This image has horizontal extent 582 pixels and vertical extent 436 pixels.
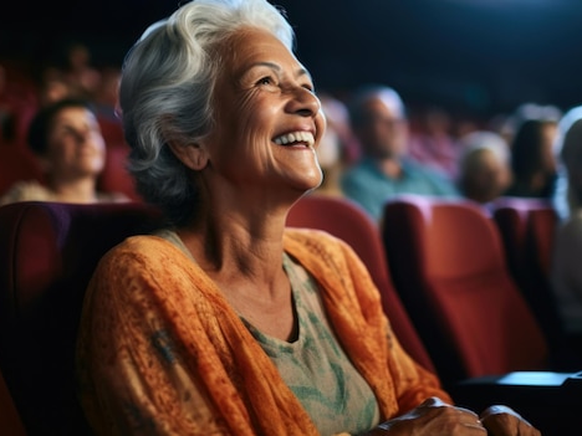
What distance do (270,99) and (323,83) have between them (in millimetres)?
6118

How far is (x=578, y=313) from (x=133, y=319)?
944mm

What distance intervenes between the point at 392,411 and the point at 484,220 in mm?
585

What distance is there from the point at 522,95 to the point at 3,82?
15.7 ft

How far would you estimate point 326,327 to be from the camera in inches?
36.8

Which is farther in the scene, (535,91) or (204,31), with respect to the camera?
(535,91)

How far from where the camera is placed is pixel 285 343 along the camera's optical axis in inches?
33.4

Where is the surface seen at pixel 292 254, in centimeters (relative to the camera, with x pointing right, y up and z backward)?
(0, -5, -98)

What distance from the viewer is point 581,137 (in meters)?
1.51

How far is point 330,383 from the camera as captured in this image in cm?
86

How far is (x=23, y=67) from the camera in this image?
5.11m

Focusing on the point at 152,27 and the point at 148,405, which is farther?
the point at 152,27

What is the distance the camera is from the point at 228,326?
0.78 metres

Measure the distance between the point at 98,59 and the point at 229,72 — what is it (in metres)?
5.41

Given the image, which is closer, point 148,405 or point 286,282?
point 148,405

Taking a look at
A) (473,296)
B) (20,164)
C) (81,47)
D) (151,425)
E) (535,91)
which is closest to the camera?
(151,425)

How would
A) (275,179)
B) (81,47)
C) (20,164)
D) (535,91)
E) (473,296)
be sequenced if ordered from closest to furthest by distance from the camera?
(275,179) → (473,296) → (20,164) → (81,47) → (535,91)

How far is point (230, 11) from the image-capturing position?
0.93 metres

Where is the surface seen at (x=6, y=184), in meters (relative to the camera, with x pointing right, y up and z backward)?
(-0.79, 0.09, -2.17)

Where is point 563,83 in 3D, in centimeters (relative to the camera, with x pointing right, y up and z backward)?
(250, 123, -702)

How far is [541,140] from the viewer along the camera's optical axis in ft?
7.57

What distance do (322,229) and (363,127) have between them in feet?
4.88

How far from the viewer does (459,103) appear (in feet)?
24.7
